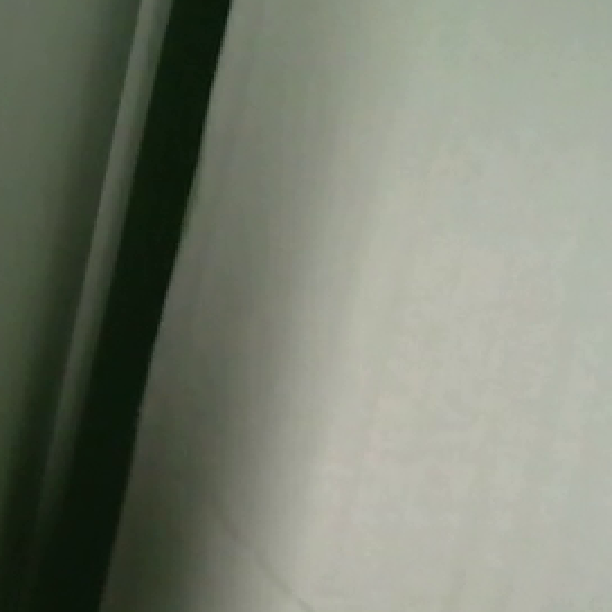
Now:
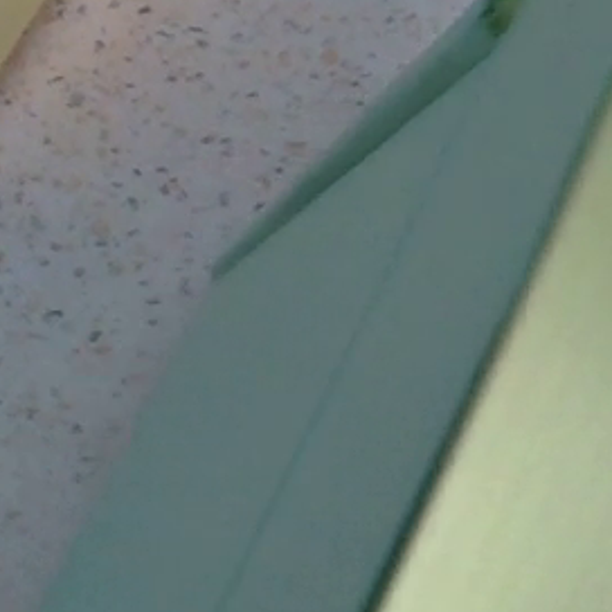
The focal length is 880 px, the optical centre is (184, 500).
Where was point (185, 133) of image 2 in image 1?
out of view
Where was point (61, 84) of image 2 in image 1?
out of view
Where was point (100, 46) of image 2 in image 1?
out of view
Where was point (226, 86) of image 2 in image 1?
out of view
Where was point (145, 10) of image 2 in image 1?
out of view
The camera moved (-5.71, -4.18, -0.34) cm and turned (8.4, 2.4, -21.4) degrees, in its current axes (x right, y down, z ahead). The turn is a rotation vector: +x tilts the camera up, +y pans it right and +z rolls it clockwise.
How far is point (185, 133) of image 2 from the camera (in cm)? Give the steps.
Match in image 1: out of view, so can't triangulate
Estimated depth: about 19.9 cm
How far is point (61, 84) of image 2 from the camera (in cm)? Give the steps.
Match in image 1: out of view, so can't triangulate
Estimated depth: about 20.4 cm
